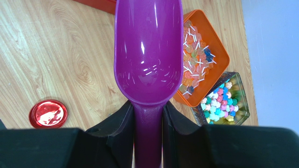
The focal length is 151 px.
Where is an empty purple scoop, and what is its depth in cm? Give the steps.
Position in the image: (149, 52)
Edge pixels: (116, 83), (180, 84)
Size in pixels = √((180 - 116)² + (84 - 83)²) = 64 px
Physical size ≈ 4.8 cm
Depth = focal length · physical size / size in pixels = 151 · 4.8 / 64 = 11.3 cm
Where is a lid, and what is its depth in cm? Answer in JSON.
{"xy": [48, 113], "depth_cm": 29.6}
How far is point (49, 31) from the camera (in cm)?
28.9
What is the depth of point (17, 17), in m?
0.267
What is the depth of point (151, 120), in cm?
11.2
